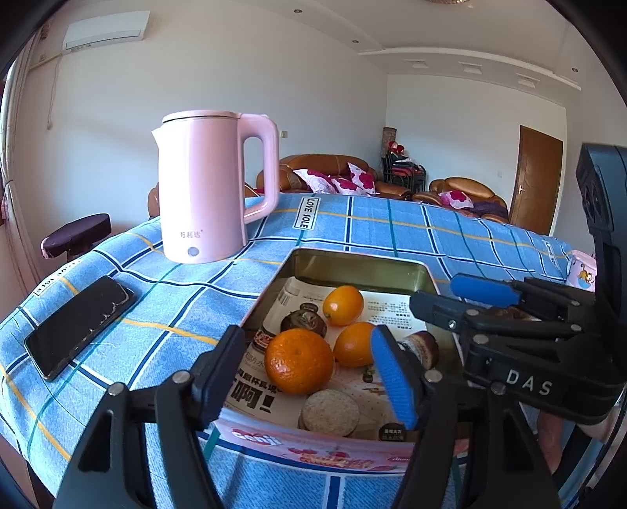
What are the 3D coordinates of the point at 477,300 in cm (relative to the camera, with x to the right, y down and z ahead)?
(13.0, 2.5, 14.7)

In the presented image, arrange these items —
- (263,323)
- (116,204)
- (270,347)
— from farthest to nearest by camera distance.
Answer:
1. (116,204)
2. (263,323)
3. (270,347)

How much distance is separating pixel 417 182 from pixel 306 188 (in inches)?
91.20

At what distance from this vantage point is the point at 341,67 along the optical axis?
8.631 feet

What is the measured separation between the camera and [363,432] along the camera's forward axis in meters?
0.12

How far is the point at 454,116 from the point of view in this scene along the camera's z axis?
2937 mm

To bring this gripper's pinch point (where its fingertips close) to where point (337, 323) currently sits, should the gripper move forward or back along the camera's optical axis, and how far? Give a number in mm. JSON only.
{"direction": "forward", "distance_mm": 79}

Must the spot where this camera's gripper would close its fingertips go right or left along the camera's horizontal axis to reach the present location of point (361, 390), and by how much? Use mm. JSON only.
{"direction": "right", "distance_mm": 40}

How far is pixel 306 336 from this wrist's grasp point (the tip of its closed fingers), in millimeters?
26

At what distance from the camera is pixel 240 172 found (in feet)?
1.05

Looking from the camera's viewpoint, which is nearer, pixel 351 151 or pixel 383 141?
pixel 351 151

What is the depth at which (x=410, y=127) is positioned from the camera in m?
3.58

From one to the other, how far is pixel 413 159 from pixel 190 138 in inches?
175.75

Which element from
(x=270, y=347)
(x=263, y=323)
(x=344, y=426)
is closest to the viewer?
(x=344, y=426)

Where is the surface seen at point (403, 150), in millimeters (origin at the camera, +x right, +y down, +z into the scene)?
(1696, -2068, 3596)

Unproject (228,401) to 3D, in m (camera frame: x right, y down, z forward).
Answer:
(-0.050, 0.087, 0.132)

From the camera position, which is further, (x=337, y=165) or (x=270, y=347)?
(x=337, y=165)

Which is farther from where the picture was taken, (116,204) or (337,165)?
(337,165)

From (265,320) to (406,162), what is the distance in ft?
13.36

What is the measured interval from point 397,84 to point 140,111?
4.36 metres

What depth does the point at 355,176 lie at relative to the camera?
2.91m

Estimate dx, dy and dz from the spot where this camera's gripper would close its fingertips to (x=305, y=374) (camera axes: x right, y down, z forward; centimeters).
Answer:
(0.0, 3.1, 0.6)

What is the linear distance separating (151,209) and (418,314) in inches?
83.59

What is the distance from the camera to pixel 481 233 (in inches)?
15.70

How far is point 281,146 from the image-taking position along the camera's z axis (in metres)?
2.54

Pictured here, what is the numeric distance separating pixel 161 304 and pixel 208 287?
0.06 m

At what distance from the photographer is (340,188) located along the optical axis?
246.3cm
